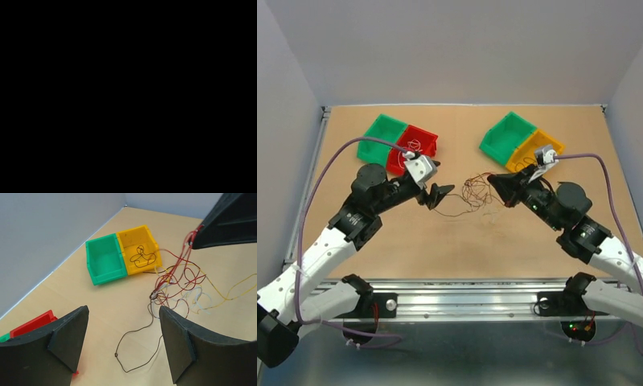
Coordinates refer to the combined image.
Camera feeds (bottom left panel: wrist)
Give the depth of the spot at pixel <189, 343> relative to the camera. (Unit: centimeters) 7.9 cm
What's the distance from my viewpoint to the spot at pixel <204, 246>? (Unit: centimeters) 18.9 cm
What distance is the spot at pixel <15, 297> from the camera at? (Unit: centimeters) 57.4 cm
Measure the straight-line distance from the spot at pixel <189, 343> to the spot at pixel <125, 326>. (Unit: centimeters) 38.2 cm
Say whether the spot at pixel <166, 212> sits closer to the lens than the spot at pixel <125, 326> does. No
Give me the range from the camera to the spot at pixel <94, 348>. (Unit: centimeters) 43.0 cm
In three-dimensional space, how far apart are the spot at pixel <166, 212> and the spot at pixel <94, 348>? (Unit: centimeters) 70.7 cm
Quick one: depth of the spot at pixel <5, 248>? (Unit: centimeters) 49.4 cm
